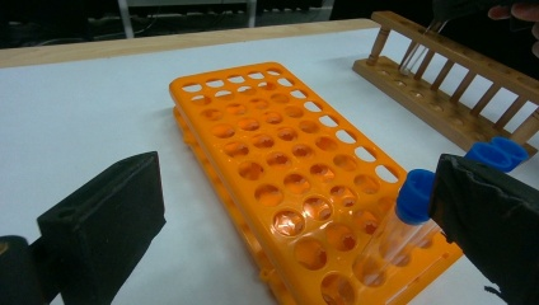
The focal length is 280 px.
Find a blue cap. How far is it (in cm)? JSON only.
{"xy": [416, 189], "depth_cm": 10.4}
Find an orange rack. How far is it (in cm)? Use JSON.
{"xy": [305, 181], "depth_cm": 19.1}
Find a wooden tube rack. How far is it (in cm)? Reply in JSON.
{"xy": [459, 122], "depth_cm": 33.3}
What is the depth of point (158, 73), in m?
0.350
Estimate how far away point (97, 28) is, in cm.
174.1
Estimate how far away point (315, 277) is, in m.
0.141
